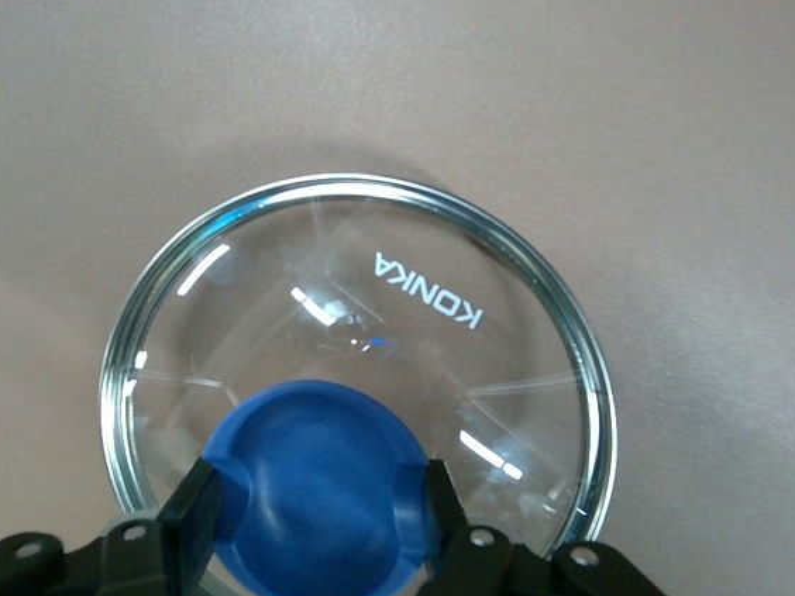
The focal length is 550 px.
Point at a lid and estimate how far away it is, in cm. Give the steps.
Position in the image: (337, 331)
Edge pixels: (119, 503), (570, 295)
Apparent size = √((570 - 119)² + (503 - 295)²) = 497 px
Real size ≈ 16.0 cm
Distance = focal length × real size / apparent size = 550 × 16.0 / 497 = 17.7 cm
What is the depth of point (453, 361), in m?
0.191
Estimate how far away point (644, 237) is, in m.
0.191
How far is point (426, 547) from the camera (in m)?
0.141
